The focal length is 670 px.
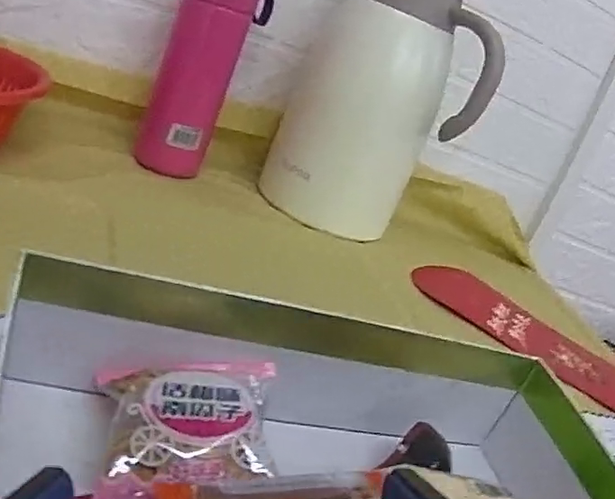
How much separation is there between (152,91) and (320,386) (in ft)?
1.16

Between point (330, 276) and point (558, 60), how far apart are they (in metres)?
0.41

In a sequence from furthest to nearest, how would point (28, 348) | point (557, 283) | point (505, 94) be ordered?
point (557, 283), point (505, 94), point (28, 348)

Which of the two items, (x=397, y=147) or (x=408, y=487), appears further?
(x=397, y=147)

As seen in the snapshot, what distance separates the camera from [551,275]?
879 mm

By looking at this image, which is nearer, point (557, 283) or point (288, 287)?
point (288, 287)

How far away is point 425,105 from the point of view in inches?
22.88

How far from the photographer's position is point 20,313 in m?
0.26

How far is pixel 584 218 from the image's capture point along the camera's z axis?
841mm

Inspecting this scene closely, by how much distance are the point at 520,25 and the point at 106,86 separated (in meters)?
0.44

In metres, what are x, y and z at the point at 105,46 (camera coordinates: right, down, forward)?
(-0.184, -0.193, 0.590)

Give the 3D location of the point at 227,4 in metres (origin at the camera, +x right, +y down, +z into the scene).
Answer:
(-0.063, -0.205, 0.534)

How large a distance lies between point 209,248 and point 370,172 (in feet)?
0.58

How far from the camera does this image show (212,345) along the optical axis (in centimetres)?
29.6

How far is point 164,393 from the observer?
0.848 feet

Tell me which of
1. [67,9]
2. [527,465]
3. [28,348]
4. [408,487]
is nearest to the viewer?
[408,487]

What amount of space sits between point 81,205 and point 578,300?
72.1cm

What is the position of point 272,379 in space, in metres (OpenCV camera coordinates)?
(-0.016, 0.061, 0.310)

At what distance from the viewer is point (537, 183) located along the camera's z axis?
800 mm

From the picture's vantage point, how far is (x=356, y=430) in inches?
13.61

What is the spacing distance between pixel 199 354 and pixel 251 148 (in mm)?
393

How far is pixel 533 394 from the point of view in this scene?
1.165 feet

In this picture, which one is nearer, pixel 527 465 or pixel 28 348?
pixel 28 348
